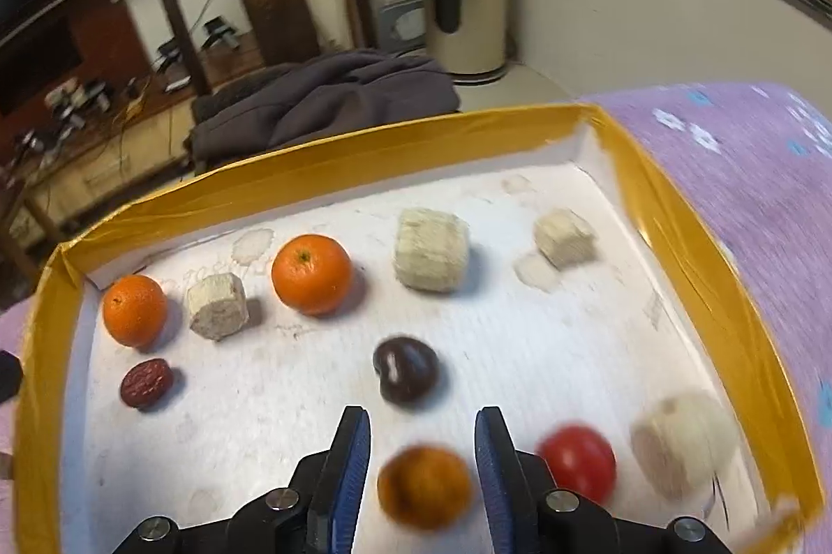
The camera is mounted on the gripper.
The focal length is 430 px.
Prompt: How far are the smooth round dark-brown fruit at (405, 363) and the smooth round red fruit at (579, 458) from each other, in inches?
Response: Estimated: 2.8 inches.

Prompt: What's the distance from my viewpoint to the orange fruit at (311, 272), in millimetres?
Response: I'd say 170 millimetres.

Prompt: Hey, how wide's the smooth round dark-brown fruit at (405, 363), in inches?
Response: roughly 0.9 inches

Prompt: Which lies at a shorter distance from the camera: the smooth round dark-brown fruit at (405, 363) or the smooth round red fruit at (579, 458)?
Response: The smooth round red fruit, it seems.

